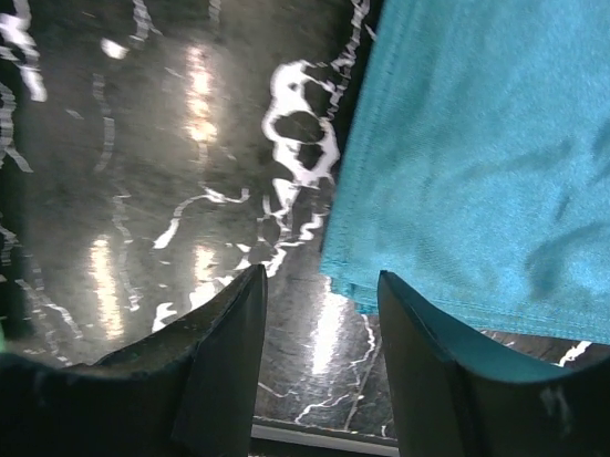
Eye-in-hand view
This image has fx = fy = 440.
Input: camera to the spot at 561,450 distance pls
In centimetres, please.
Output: 4.1 centimetres
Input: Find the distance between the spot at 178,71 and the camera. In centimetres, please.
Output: 13.8 centimetres
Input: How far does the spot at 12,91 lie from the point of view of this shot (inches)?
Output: 5.9 inches
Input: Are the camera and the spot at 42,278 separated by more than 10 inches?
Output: no
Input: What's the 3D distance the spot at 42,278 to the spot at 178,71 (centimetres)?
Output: 12.6 centimetres
